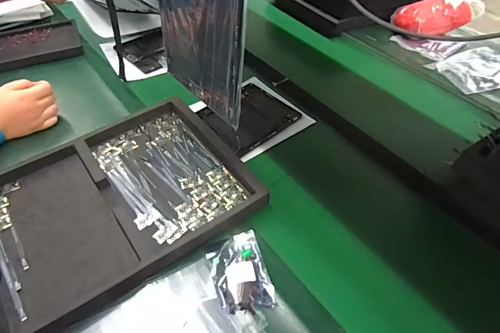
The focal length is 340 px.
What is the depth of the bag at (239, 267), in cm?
49.0
